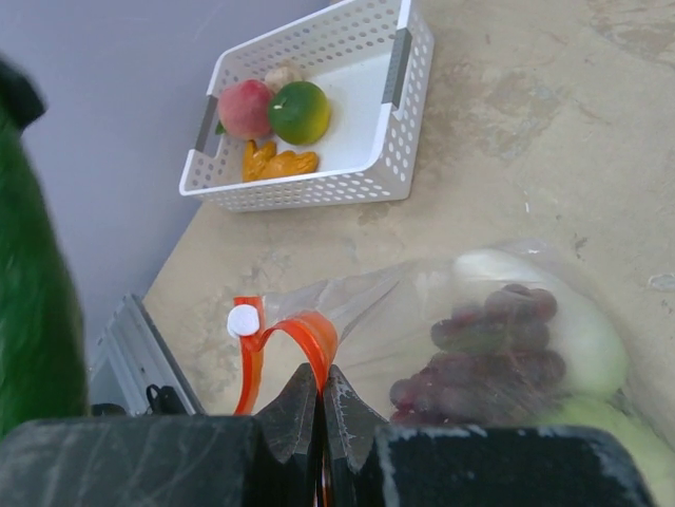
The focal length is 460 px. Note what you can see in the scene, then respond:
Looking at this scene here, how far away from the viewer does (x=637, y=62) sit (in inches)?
14.65

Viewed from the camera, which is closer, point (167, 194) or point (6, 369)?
point (6, 369)

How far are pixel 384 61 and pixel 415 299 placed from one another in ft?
0.97

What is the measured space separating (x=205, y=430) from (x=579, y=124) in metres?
0.43

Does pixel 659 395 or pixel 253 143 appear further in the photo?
pixel 253 143

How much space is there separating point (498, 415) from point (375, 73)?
1.323 feet

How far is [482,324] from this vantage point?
0.36m

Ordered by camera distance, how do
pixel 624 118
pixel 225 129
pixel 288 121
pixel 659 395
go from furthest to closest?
pixel 225 129 > pixel 288 121 > pixel 624 118 > pixel 659 395

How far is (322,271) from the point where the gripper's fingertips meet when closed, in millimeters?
354

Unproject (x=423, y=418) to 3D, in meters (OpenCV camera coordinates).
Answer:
(0.060, 0.115, 0.319)

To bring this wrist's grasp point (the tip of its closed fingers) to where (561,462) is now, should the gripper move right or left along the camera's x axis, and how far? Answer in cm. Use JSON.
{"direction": "right", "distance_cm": 2.2}

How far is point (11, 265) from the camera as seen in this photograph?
0.12 metres

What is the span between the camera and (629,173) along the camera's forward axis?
0.35 metres

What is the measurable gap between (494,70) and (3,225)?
44.7cm

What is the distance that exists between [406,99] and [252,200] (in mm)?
214

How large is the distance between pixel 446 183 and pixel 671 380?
0.774 ft

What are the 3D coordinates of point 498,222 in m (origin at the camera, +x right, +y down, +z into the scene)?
(0.139, -0.027, 0.399)

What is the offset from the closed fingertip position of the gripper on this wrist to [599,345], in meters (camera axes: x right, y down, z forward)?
(0.178, 0.023, 0.156)

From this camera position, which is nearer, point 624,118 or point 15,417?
point 15,417

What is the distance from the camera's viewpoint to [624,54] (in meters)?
0.38

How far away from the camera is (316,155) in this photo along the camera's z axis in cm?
55.1

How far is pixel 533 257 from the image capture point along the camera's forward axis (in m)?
0.37

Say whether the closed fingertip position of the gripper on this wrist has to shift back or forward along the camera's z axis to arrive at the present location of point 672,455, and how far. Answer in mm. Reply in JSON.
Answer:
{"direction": "forward", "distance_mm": 132}

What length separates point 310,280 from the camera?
50.5cm

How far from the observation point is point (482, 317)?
0.36m

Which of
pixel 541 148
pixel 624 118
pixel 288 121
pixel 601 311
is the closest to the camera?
pixel 601 311

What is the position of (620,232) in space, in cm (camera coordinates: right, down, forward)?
(20.9, -1.5, 34.0)
